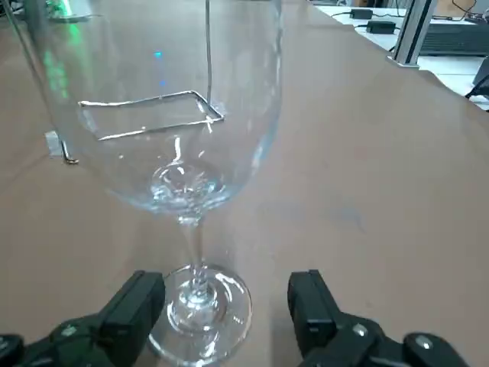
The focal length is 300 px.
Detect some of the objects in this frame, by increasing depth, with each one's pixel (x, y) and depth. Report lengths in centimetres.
metal post: [418, 16]; 61.2 cm
black power adapter: [373, 27]; 104.7 cm
black power adapter: [354, 14]; 132.1 cm

